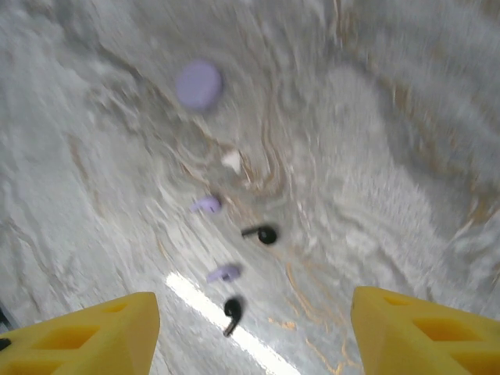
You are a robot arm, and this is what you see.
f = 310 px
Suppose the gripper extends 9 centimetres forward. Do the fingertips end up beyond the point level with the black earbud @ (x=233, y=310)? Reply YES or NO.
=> NO
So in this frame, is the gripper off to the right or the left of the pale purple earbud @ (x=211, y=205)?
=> Right
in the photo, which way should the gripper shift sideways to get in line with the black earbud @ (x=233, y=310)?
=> Left
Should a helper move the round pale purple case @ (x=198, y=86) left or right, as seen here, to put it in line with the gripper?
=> Right
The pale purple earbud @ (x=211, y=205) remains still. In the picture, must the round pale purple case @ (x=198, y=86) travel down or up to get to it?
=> Down
